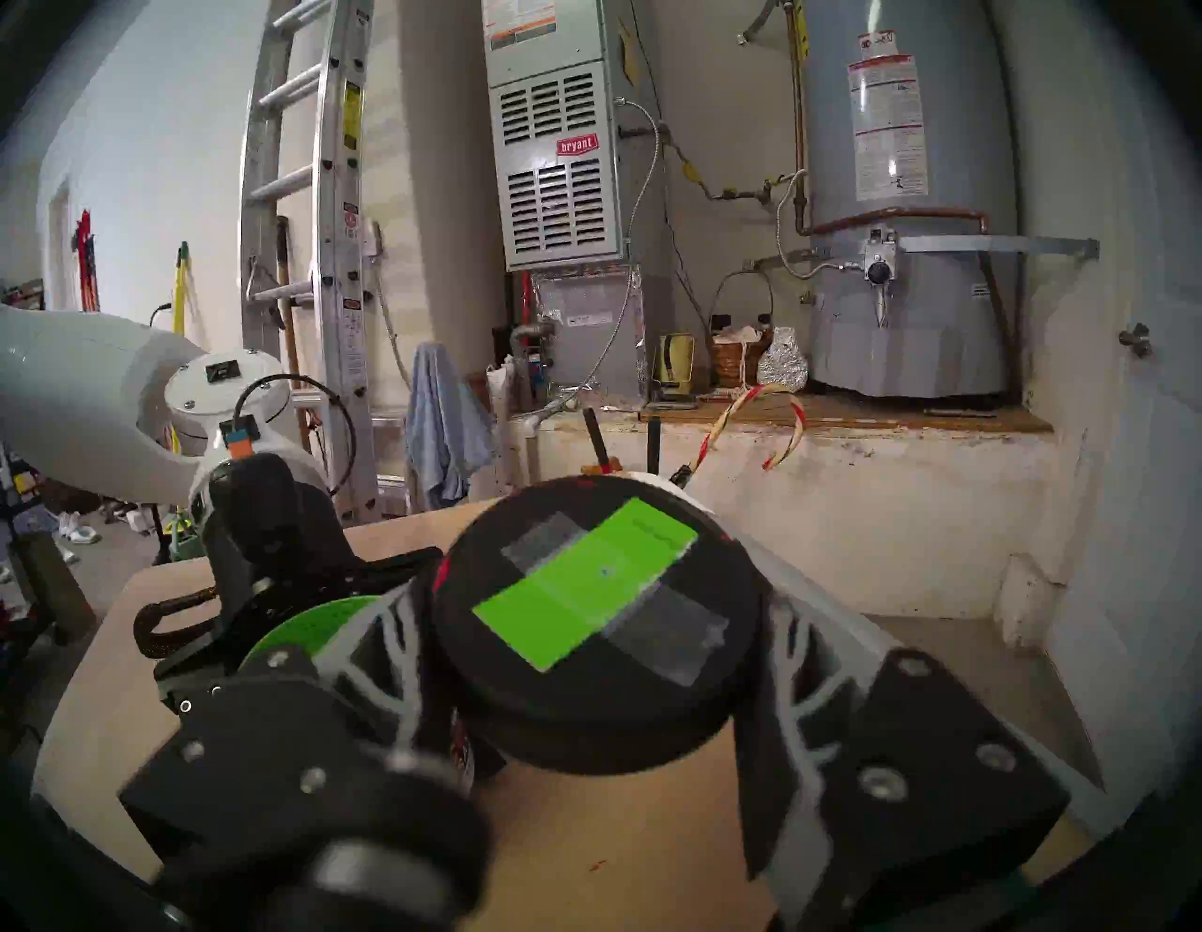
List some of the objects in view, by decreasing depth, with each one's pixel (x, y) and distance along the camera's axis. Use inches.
- yellow black device: [674, 372]; 58.0 in
- wicker basket: [727, 358]; 58.0 in
- crumpled foil object: [783, 362]; 55.8 in
- blue towel: [449, 435]; 46.7 in
- aluminum ladder: [335, 289]; 43.6 in
- gray water heater: [910, 144]; 38.9 in

